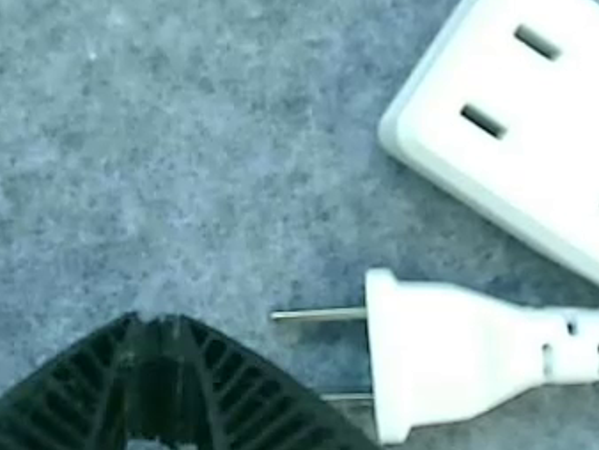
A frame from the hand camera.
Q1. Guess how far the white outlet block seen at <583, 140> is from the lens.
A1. 10.6 cm.

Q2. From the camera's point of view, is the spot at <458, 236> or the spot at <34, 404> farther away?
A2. The spot at <458, 236>.

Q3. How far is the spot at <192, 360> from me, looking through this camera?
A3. 10.5 cm.

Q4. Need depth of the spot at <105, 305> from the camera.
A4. 12.2 cm.

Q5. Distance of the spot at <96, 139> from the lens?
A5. 12.1 cm.

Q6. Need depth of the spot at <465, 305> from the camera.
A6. 11.3 cm.

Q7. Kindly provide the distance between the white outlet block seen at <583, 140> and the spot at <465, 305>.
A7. 2.7 cm.

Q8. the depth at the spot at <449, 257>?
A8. 12.4 cm.

